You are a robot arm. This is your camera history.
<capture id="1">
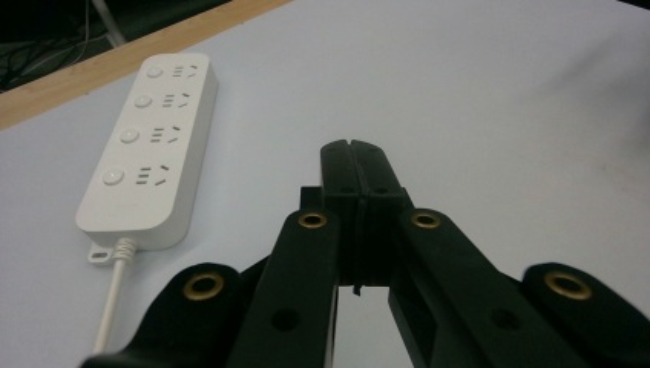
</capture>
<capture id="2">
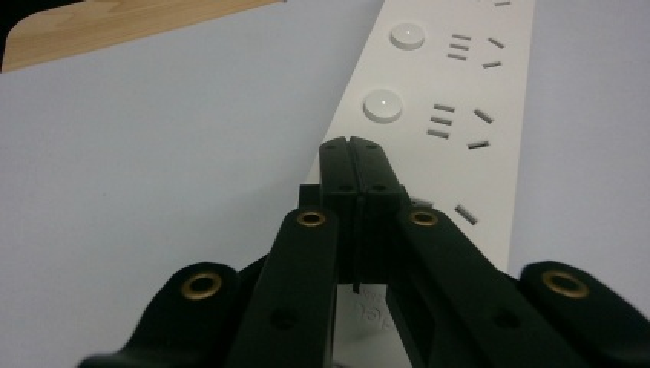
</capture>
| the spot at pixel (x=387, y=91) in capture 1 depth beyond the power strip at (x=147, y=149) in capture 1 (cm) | 8.4 |
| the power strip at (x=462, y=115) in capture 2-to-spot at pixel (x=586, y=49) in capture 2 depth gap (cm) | 5.6 |
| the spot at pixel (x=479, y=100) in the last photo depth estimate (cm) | 13.0 |
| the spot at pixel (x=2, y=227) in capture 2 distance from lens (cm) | 15.0 |
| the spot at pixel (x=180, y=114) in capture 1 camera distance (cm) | 28.8 |
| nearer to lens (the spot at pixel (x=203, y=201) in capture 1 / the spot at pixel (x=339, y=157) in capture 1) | spot at pixel (x=339, y=157) in capture 1 |
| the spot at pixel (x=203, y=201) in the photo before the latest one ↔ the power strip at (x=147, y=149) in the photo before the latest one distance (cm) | 5.9 |
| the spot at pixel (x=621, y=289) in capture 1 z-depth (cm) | 22.6 |
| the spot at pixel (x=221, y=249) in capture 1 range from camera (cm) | 24.9 |
